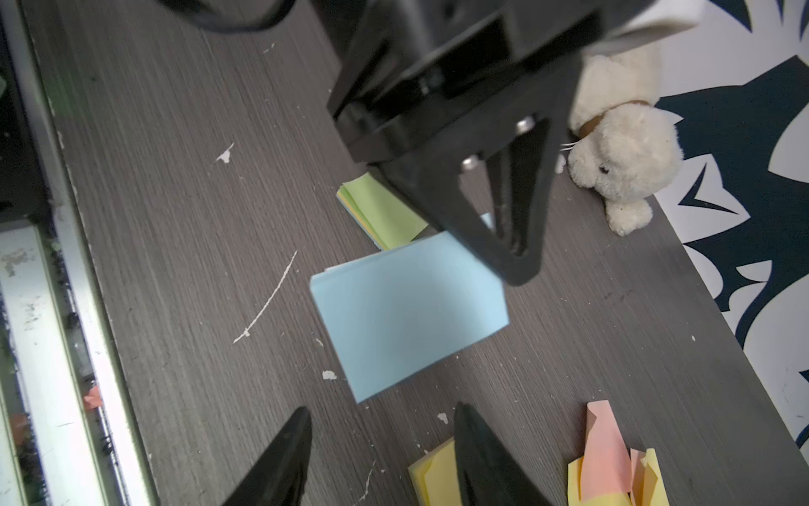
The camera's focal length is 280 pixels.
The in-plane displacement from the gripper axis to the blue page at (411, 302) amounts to 0.008 metres to the right and 0.021 metres up.
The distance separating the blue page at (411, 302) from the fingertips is 0.039 metres.
